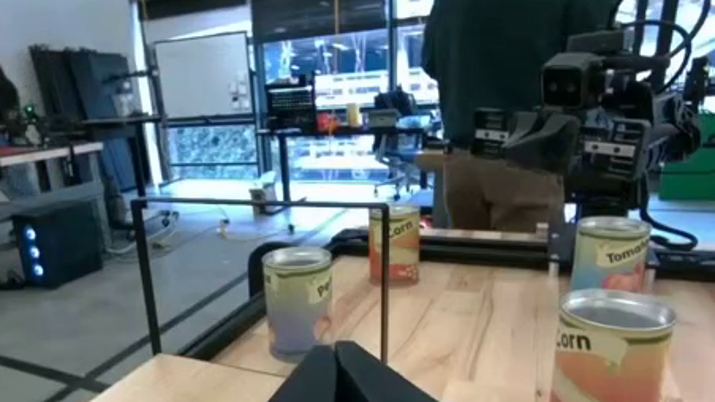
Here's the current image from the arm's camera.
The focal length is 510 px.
gap between jaw tips and the silver lid near (611, 309)? I need it in cm. Answer: 30.8 cm
